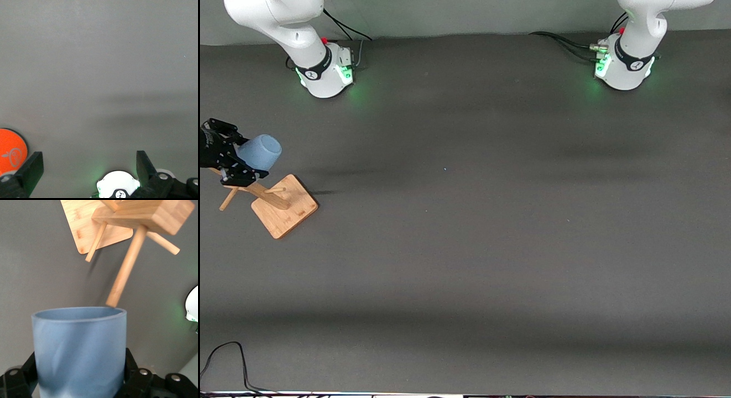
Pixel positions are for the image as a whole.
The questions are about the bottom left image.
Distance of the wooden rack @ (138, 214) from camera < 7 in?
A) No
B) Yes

B

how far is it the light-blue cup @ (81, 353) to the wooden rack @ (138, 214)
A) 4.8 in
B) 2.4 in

A

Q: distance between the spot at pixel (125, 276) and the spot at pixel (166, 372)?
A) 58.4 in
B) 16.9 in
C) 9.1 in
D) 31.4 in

D

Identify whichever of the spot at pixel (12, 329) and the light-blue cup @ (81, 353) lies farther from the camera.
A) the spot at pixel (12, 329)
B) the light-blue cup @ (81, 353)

A

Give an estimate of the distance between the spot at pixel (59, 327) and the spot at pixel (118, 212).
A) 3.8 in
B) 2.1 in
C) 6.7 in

C

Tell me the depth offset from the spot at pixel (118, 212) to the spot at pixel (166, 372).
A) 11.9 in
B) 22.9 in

B

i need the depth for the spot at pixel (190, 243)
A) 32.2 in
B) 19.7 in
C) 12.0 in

B

